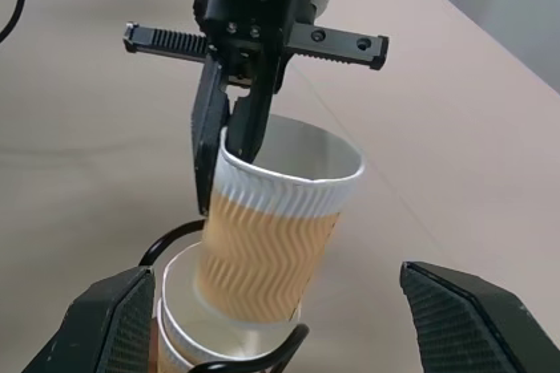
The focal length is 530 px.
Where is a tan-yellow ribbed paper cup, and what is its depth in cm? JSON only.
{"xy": [277, 205], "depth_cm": 20.2}
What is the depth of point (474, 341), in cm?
7.6
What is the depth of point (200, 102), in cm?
22.9
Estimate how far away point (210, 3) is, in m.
0.210
